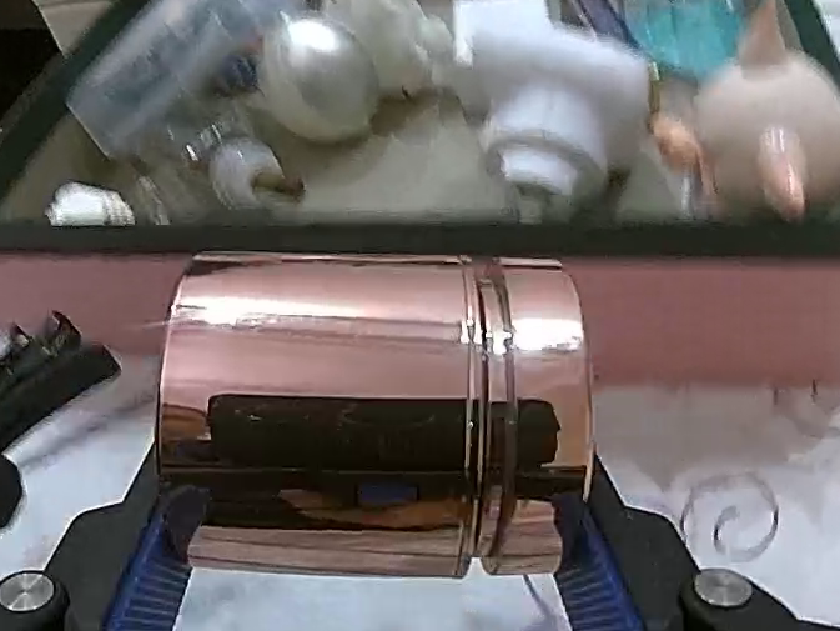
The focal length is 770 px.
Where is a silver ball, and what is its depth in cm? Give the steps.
Pixel: (316, 74)
Edges: (319, 16), (319, 141)
Apparent span = 141 − 16 = 125 px
True span ≈ 4.6 cm
Distance from the camera = focal length × true span ÷ apparent span = 770 × 4.6 ÷ 125 = 28.3 cm
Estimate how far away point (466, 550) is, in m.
0.100
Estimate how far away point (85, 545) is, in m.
0.085
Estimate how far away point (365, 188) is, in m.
0.272
